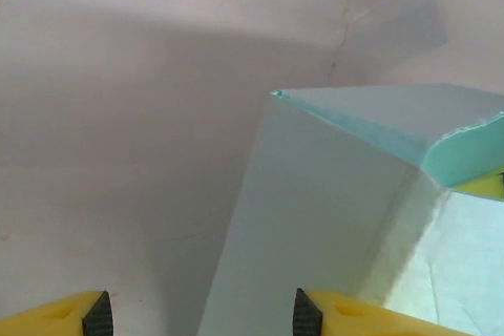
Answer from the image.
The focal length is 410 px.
sideways offset of the paper box at (356, 158) from fingertips - 33 millimetres to the right.
approach-axis distance from fingertips to the paper box at (356, 158) - 11 millimetres.
